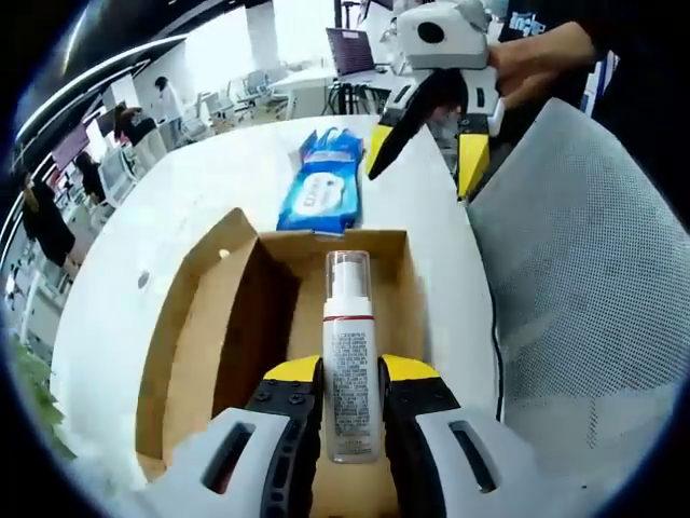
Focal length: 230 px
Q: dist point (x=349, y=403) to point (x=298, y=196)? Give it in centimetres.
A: 32.1cm
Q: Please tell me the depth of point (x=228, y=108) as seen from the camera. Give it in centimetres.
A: 305.3cm
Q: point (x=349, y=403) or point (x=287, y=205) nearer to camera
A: point (x=349, y=403)
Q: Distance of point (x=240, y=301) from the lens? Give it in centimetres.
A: 18.7cm
